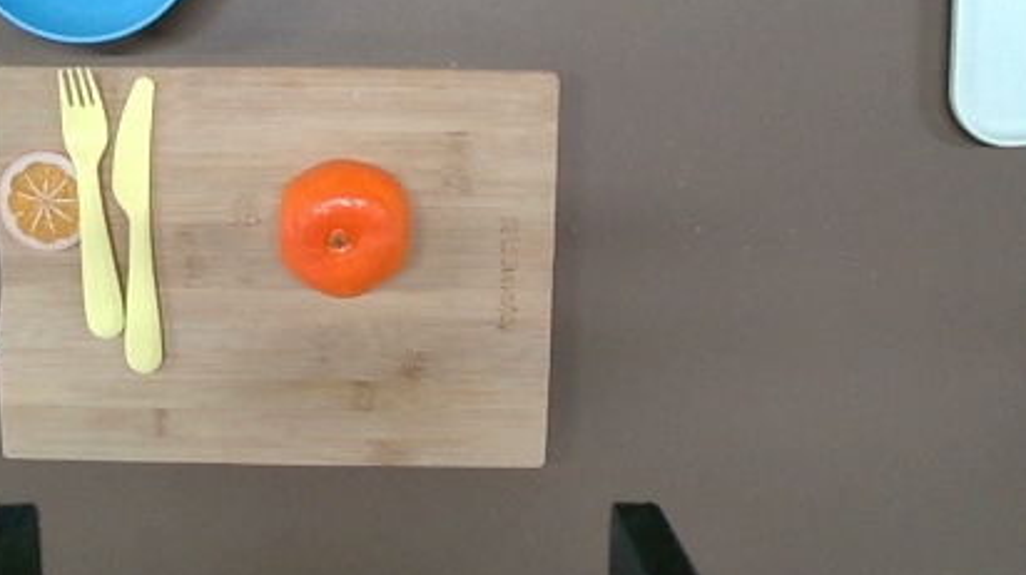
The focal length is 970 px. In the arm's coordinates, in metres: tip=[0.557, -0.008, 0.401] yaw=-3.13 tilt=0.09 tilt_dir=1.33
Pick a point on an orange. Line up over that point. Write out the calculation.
Orange: at (344, 227)
Spot straight below the gripper: (386, 148)
Gap right in the image: about -0.020 m
Gap up in the image: about -0.031 m
Image right, in the arm's axes = (cos(yaw), sin(yaw)) = (cos(-3.13), sin(-3.13)) = (-1.000, -0.012)
Image up, in the arm's axes = (-sin(yaw), cos(yaw)) = (0.012, -1.000)
Move = gap right * image right + gap up * image up = -0.020 * (-1.000, -0.012) + (-0.031) * (0.012, -1.000) = (0.020, 0.031) m
Target = tip + move = (0.557, -0.008) + (0.020, 0.031) = (0.577, 0.023) m
Length of the move = sqrt(0.020^2 + 0.031^2) = 0.037 m
Already lined up (within 0.02 m)? 0.037 >= 0.02, so no
